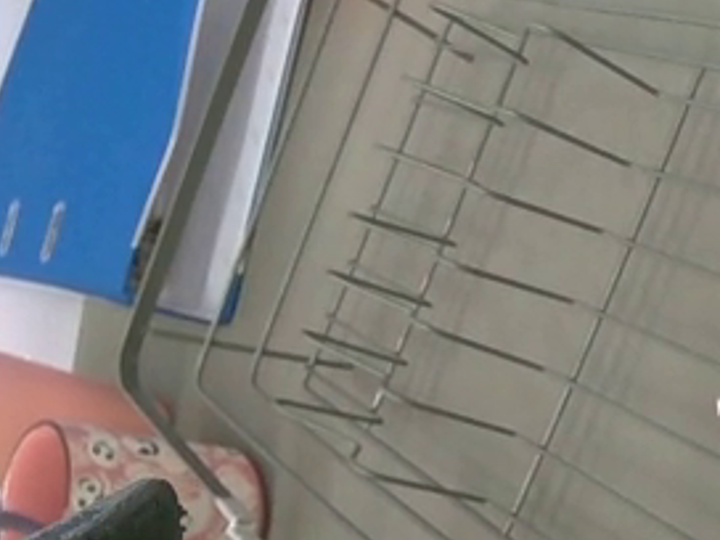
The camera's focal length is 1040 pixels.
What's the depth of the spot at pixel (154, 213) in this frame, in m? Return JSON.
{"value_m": 0.645}
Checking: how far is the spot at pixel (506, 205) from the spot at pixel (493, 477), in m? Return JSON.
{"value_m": 0.131}
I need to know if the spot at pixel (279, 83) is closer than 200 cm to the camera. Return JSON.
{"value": true}
